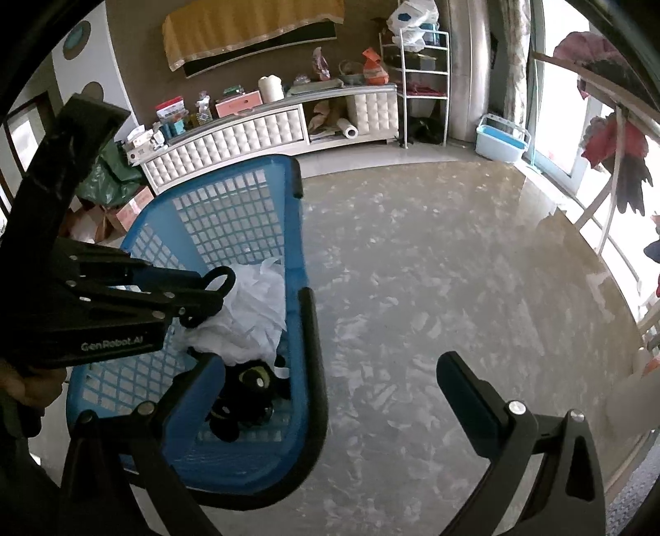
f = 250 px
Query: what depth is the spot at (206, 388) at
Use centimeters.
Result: 8.3
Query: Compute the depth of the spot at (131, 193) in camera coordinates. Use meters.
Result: 1.216
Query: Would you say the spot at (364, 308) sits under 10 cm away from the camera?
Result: nope
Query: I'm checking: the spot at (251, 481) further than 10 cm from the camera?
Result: nope
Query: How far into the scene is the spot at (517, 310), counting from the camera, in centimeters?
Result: 22.4
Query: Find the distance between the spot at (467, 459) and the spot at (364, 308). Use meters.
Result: 0.177
